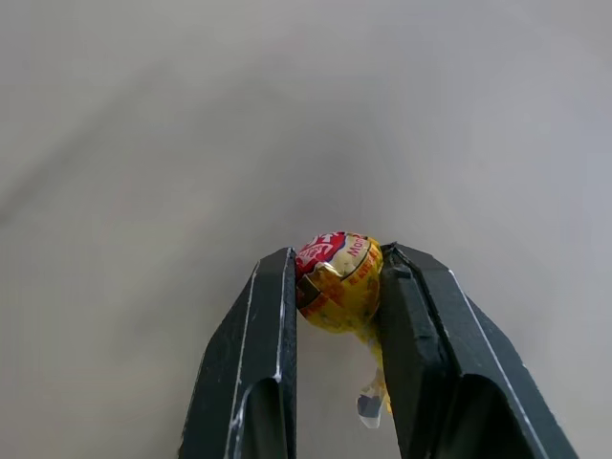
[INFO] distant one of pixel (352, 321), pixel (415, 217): Pixel (415, 217).
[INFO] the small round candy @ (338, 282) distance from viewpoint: 3.4 in.
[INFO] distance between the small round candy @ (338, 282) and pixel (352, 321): 0.4 in.
